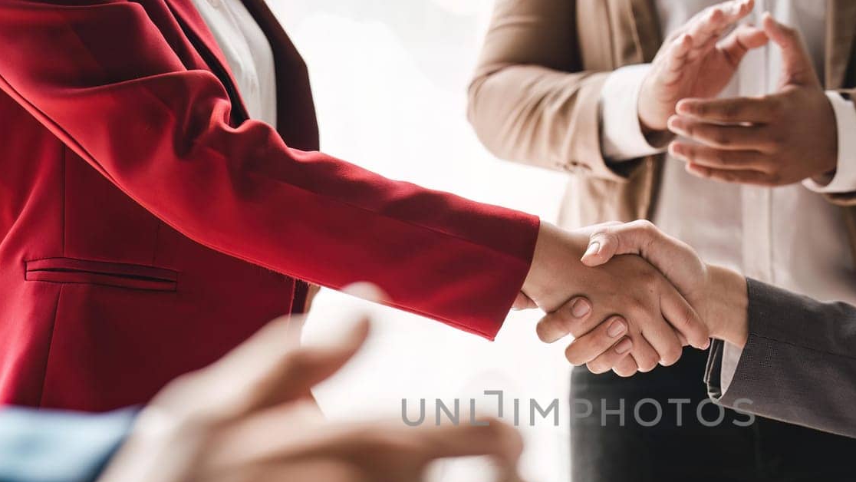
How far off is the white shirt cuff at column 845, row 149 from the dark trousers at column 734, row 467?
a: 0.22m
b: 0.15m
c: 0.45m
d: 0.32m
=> d
